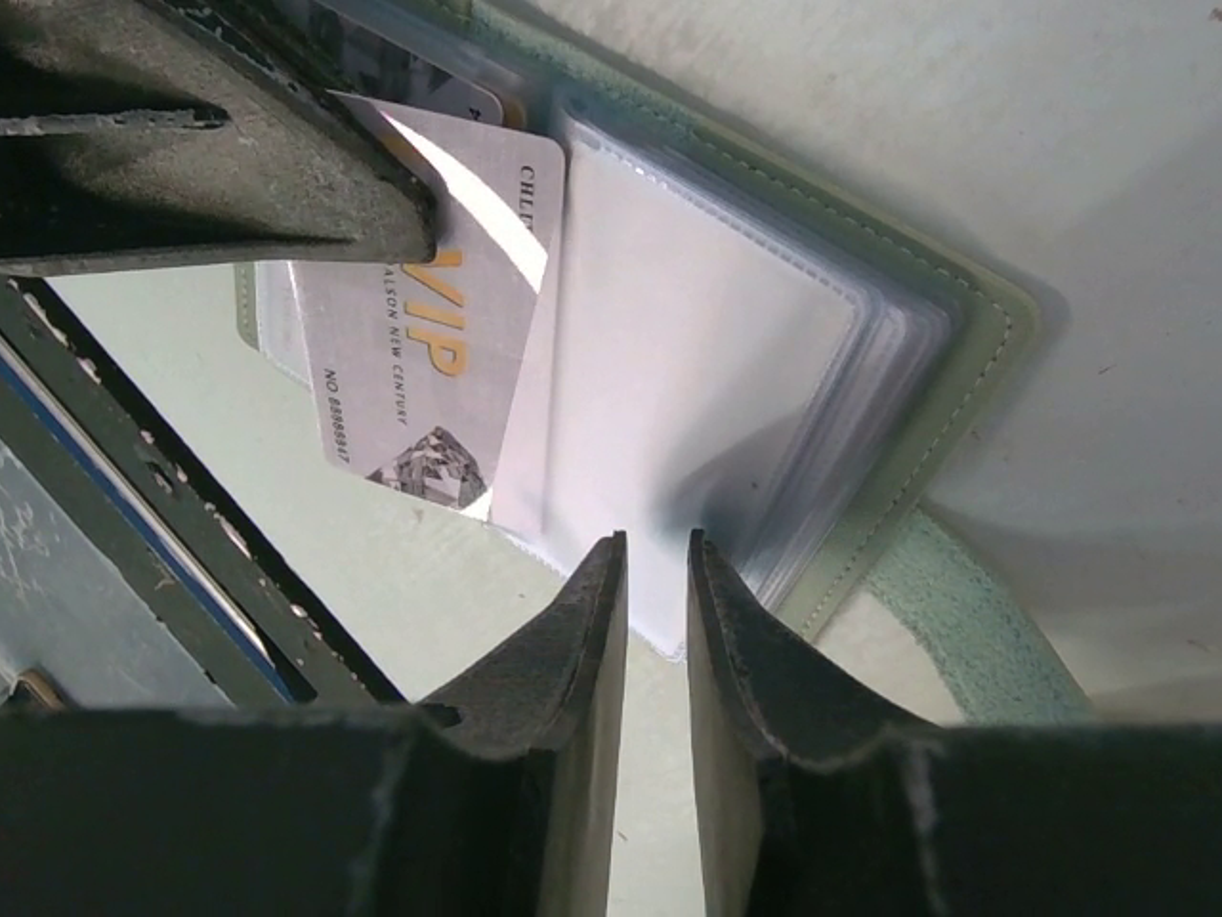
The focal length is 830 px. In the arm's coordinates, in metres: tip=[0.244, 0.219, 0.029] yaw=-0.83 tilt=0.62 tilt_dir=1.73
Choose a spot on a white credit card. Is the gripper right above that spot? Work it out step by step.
White credit card: pixel (411, 325)
Where the gripper would land: (669, 537)
Error right in the image ~ -0.052 m
Error up in the image ~ 0.033 m
Image right, in the arm's axes = (cos(yaw), sin(yaw)) = (cos(-0.83), sin(-0.83)) = (0.675, -0.738)
Image up, in the arm's axes = (-sin(yaw), cos(yaw)) = (0.738, 0.675)
Move = error right * image right + error up * image up = -0.052 * (0.675, -0.738) + 0.033 * (0.738, 0.675) = (-0.011, 0.061) m
New position = tip + move = (0.244, 0.219) + (-0.011, 0.061) = (0.233, 0.280) m
Distance to move = sqrt((-0.011)**2 + 0.061**2) = 0.062 m
Lined up (within 0.02 m)? 0.062 >= 0.02, so no
